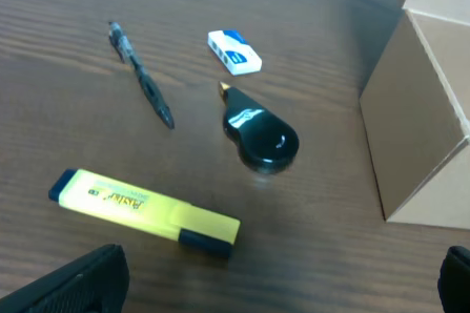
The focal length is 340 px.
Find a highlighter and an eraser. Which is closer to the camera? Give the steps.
Highlighter: at (87, 192), depth: about 20.6 cm
Eraser: at (242, 61), depth: about 31.3 cm
Compare the depths: 20.6 < 31.3
Closer: highlighter
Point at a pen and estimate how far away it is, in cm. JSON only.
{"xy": [121, 43], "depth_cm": 30.3}
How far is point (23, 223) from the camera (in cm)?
20.0
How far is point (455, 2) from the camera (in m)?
0.291
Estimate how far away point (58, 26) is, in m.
0.310
